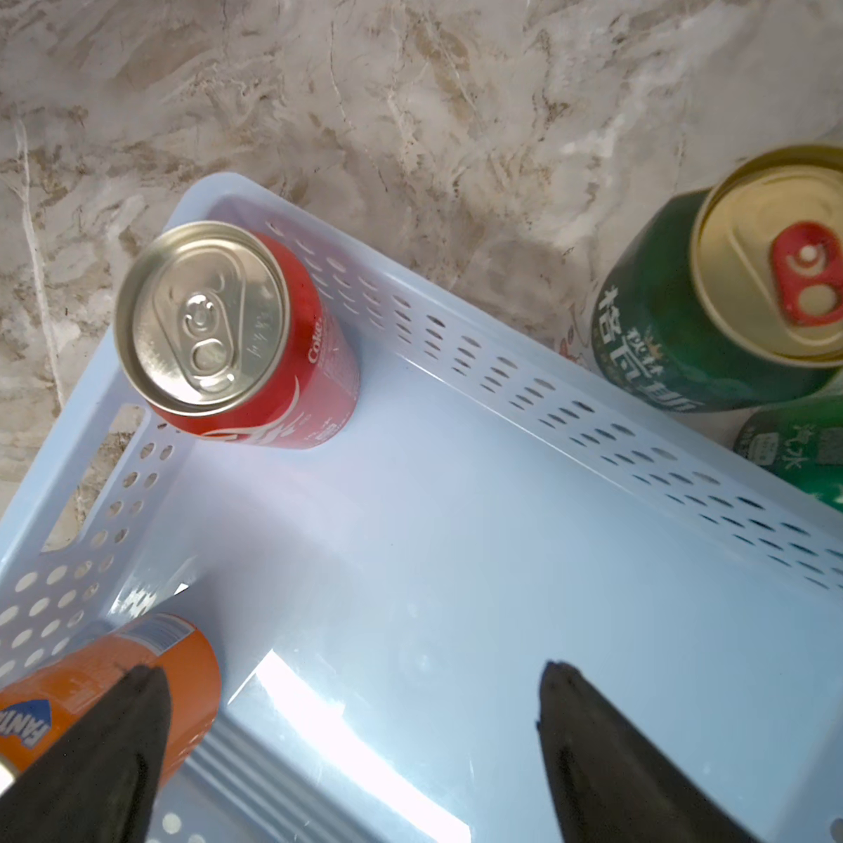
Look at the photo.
**How far must the jaws travel forward to reach the level of the orange can near x=15, y=724 in mm?**
27 mm.

**Estimate how much forward motion is left before the fingertips draw level with the bright green can near x=778, y=273. In mm, please.**
60 mm.

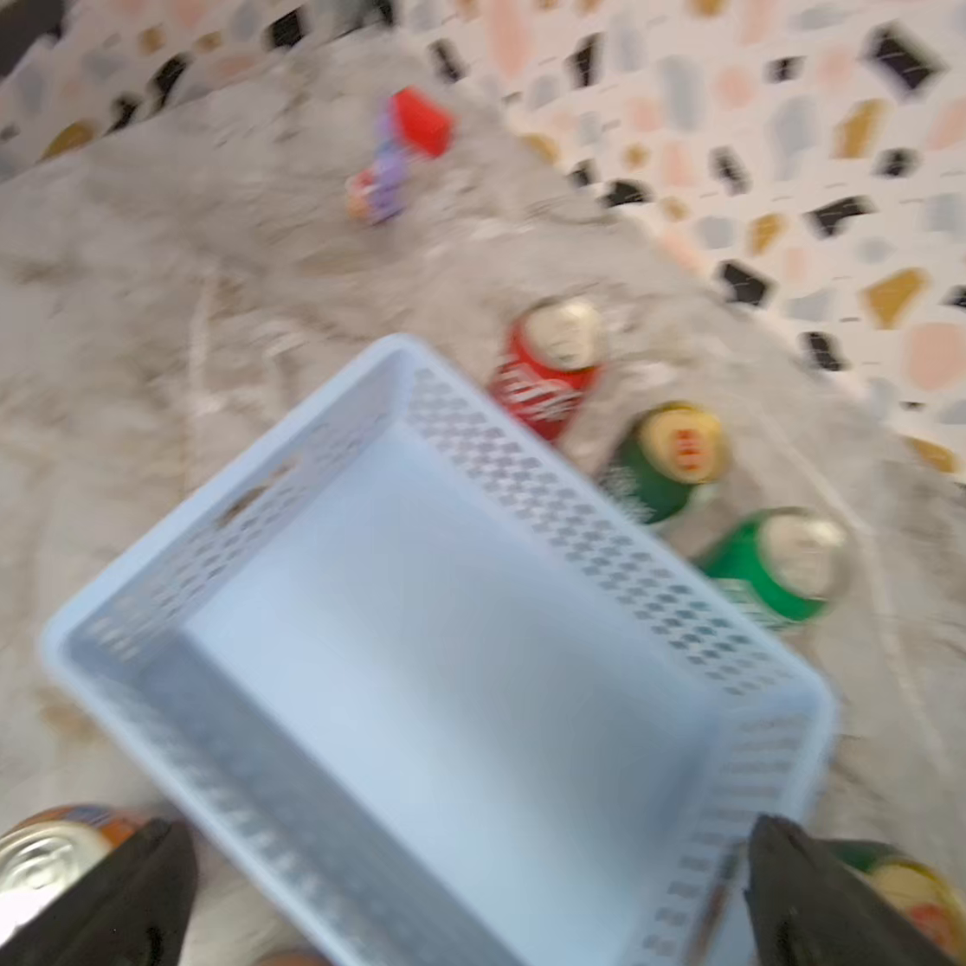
**How far must the jaws travel forward to reach the level of the bright green can near x=780, y=564 in mm?**
223 mm.

**Estimate how much forward motion is left before the fingertips draw level with the red can near x=555, y=340. In mm, please.**
310 mm.

